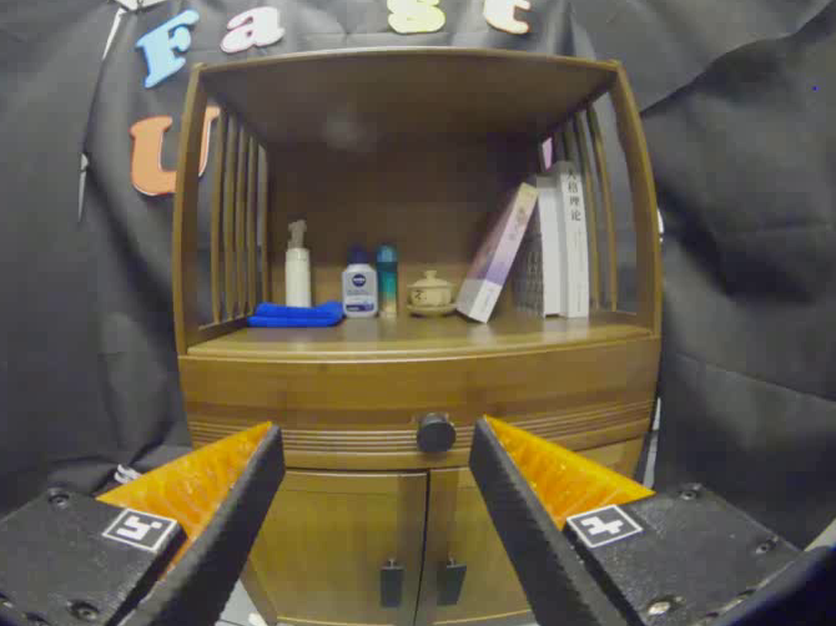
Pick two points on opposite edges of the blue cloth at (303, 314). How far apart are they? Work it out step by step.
Actual size ≈ 14.0 cm
Opposite edges: (252, 315), (342, 314)
Size in pixels = √((342 − 252)² + (315 − 314)²) = 90 px
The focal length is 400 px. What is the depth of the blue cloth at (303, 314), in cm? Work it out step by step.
Distance = focal length × actual size / size in pixels = 400 × 14.0 / 90 = 62.2 cm
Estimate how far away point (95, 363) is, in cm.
94.8
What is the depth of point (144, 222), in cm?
104.2
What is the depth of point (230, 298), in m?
0.556
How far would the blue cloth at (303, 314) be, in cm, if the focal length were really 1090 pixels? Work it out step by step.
Distance = focal length × actual size / size in pixels = 1090 × 14.0 / 90 = 169.6 cm
